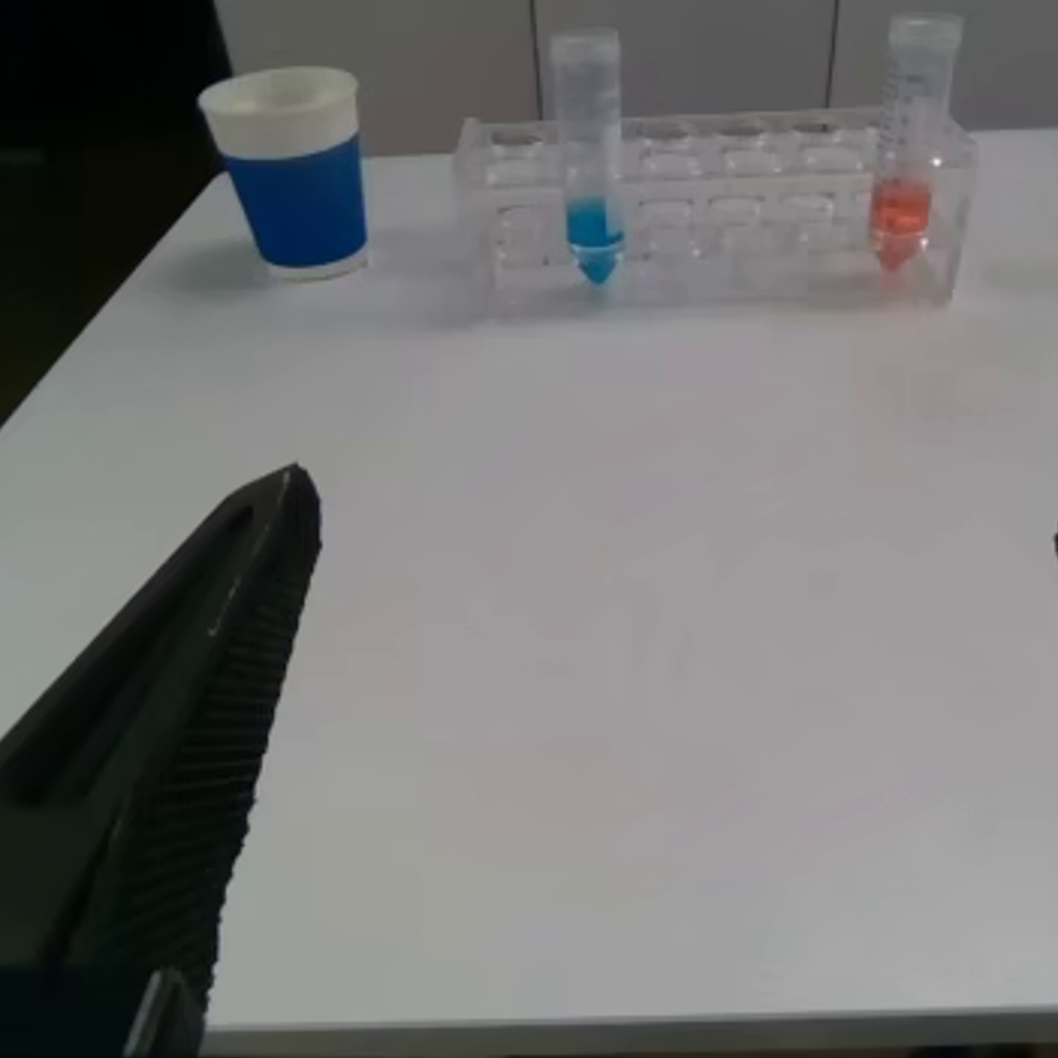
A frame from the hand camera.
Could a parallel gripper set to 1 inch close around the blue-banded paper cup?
no
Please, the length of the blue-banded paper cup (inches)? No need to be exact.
4
